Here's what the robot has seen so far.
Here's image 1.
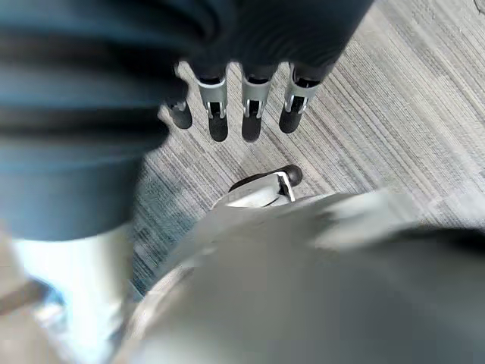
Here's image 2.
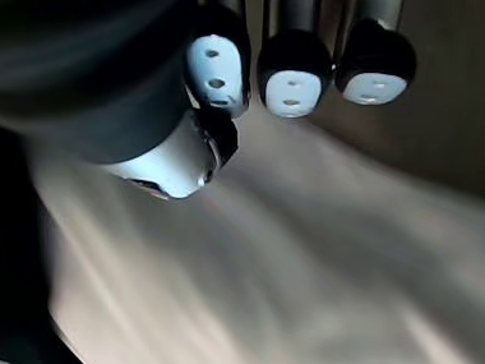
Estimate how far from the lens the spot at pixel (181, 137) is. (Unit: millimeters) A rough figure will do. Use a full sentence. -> Looking through the camera, the spot at pixel (181, 137) is about 90 mm away.
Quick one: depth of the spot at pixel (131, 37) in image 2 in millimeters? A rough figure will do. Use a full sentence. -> The spot at pixel (131, 37) in image 2 has a depth from the camera of 61 mm.
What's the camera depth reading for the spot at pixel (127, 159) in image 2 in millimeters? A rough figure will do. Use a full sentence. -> The distance between the lens and the spot at pixel (127, 159) in image 2 is 86 mm.
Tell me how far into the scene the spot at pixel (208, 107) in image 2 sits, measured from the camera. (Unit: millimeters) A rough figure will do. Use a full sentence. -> From the look of it, the spot at pixel (208, 107) in image 2 is 112 mm from the camera.
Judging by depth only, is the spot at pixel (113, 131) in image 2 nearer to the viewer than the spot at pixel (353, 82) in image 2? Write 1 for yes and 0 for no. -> 1
